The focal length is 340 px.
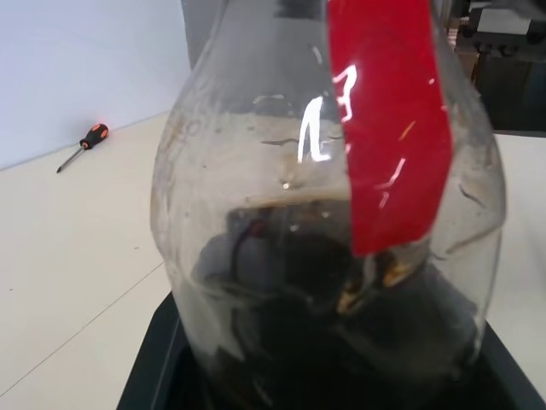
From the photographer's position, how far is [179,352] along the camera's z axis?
6.2 centimetres

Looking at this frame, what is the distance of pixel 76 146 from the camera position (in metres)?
0.582

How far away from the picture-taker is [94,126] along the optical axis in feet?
1.985

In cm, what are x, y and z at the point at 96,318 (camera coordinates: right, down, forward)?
(-13.1, 8.2, 24.7)

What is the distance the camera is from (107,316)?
248 mm

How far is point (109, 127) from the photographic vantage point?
2.120ft

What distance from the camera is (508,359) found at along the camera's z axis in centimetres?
6.6

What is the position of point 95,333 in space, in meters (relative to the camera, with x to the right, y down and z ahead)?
(-0.125, 0.089, 0.235)

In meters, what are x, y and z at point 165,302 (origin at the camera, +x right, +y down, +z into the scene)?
(-0.024, 0.021, 0.073)

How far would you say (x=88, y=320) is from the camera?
24.6cm

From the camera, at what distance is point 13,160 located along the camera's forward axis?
51.0 centimetres

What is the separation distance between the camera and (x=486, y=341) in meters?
0.070
